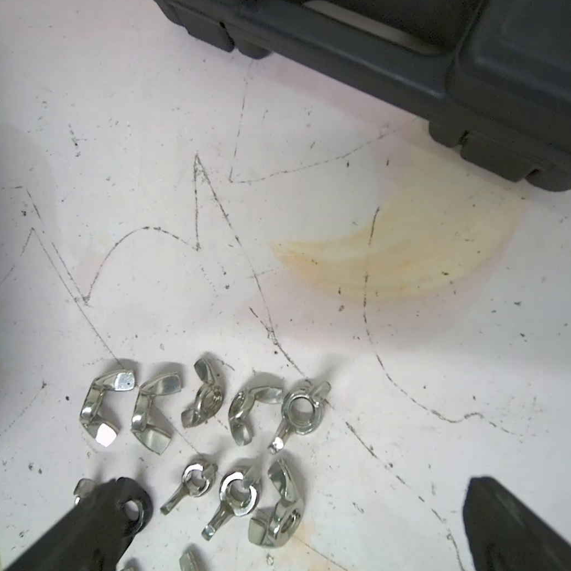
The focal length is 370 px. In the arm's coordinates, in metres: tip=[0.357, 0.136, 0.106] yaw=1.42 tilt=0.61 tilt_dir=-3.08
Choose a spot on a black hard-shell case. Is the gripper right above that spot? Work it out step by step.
Black hard-shell case: pixel (569, 53)
Where the gripper would land: (317, 427)
Error right in the image ~ 0.086 m
Error up in the image ~ 0.122 m
Image right, in the arm's axes = (cos(yaw), sin(yaw)) = (cos(1.42), sin(1.42)) = (0.150, 0.989)
Image up, in the arm's axes = (-sin(yaw), cos(yaw)) = (-0.989, 0.150)
Move = error right * image right + error up * image up = 0.086 * (0.150, 0.989) + 0.122 * (-0.989, 0.150) = (-0.108, 0.103) m
Goal = tip + move = (0.357, 0.136) + (-0.108, 0.103) = (0.249, 0.239) m
Distance to move = sqrt((-0.108)**2 + 0.103**2) = 0.149 m
Lined up (within 0.02 m)? 0.149 >= 0.02, so no
